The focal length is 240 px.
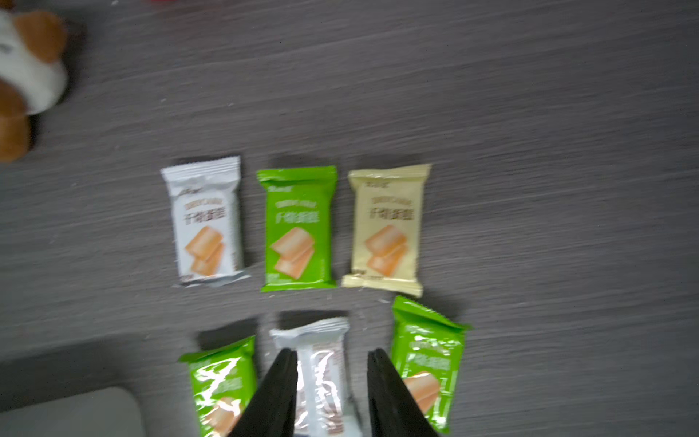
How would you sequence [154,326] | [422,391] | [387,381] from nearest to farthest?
[387,381], [422,391], [154,326]

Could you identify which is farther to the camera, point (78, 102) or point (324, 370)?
point (78, 102)

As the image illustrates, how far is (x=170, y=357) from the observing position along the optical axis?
19.0 centimetres

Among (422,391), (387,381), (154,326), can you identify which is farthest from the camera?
(154,326)

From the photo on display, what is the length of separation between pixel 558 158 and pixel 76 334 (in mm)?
387

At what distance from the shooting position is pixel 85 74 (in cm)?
19.2

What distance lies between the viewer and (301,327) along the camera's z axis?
6.90 inches

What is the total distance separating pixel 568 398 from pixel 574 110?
191 mm

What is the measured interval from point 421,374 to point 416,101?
0.593ft

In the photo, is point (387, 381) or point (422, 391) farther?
point (422, 391)

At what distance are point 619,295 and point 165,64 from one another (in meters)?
0.37

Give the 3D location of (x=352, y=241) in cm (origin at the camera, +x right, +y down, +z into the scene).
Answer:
(0.9, 1.6, 18.2)

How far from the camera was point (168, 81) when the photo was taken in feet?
0.62

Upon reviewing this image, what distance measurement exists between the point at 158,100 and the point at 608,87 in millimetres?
333

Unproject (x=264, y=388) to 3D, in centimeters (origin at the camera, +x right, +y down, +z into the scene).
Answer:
(-2.2, 4.4, 6.9)

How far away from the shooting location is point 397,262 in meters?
0.17

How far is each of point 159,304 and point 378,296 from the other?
170mm

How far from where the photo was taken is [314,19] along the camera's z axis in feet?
0.61

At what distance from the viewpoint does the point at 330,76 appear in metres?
0.18

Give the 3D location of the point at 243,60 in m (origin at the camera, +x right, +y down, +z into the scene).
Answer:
(-0.075, -0.113, 0.188)

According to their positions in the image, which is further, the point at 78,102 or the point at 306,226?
the point at 78,102

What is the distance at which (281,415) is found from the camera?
6.5 cm

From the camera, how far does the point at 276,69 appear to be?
18.7 cm
